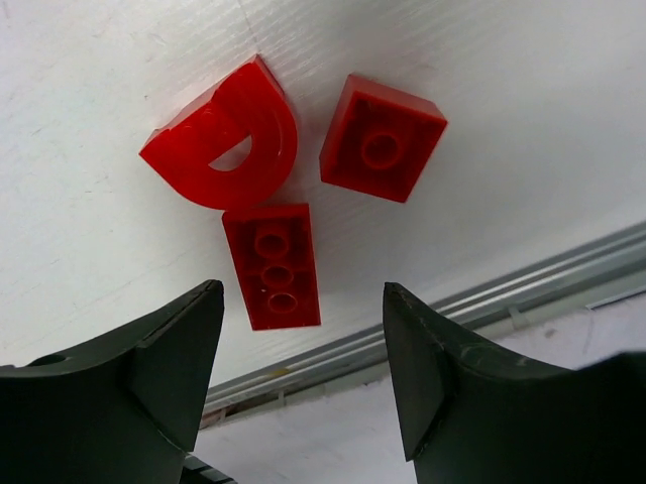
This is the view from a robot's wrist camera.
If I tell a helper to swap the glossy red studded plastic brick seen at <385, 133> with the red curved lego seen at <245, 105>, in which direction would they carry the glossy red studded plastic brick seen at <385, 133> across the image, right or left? left
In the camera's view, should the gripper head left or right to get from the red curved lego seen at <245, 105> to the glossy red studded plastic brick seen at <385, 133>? right
